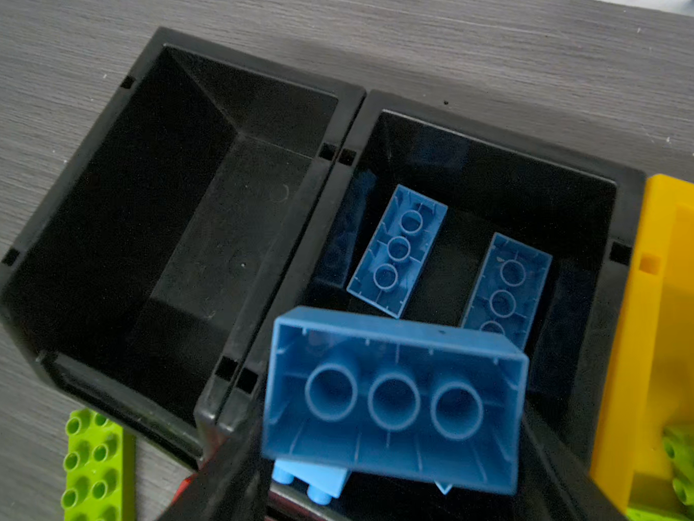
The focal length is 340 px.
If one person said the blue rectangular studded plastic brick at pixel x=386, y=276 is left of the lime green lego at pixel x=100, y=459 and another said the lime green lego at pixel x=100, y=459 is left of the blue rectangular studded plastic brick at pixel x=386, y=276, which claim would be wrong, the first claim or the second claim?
The first claim
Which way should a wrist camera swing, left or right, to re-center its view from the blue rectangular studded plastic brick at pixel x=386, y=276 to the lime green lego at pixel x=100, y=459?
Left
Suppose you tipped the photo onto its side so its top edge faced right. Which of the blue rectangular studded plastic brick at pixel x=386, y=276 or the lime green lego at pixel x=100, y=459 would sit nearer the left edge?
The lime green lego
